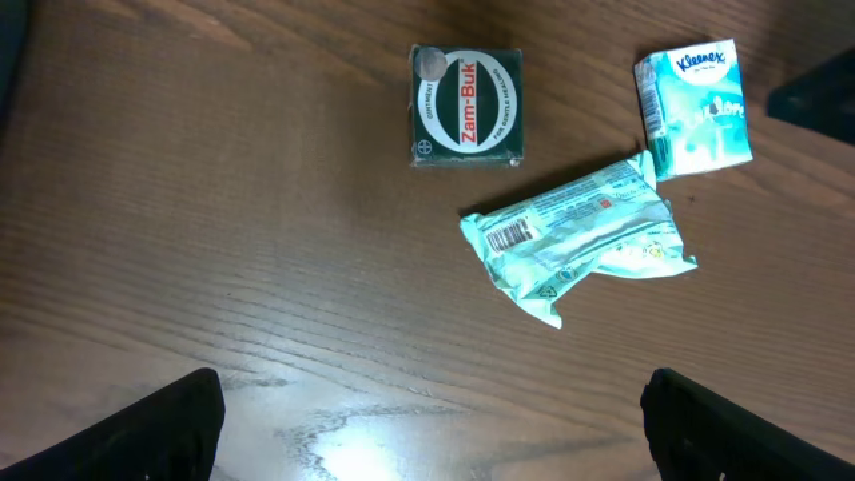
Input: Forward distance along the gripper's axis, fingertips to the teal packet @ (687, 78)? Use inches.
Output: 8.0 in in the pointing direction.
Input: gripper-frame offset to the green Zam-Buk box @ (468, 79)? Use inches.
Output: Shift 0.8 in right, 1.9 in up and 7.2 in forward.
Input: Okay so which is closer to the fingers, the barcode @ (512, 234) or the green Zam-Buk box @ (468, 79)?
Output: The barcode.
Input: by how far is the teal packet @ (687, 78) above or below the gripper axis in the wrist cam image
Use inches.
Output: That's 1.8 in up, gripper frame.
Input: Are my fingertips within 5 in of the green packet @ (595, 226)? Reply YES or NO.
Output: NO
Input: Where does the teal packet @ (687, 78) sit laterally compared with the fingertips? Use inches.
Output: 6.0 in right.
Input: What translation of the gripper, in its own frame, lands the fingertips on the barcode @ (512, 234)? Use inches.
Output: Using the gripper's own axes, the move from the fingertips to the barcode @ (512, 234) is 1.8 in right, 1.2 in down and 5.9 in forward.
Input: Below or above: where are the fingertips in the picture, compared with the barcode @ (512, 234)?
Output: In the picture, the fingertips are below the barcode @ (512, 234).
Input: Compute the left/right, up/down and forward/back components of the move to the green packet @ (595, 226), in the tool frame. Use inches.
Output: The fingertips will meet the green packet @ (595, 226) after a gripper-frame move of 3.6 in right, 1.0 in down and 5.9 in forward.
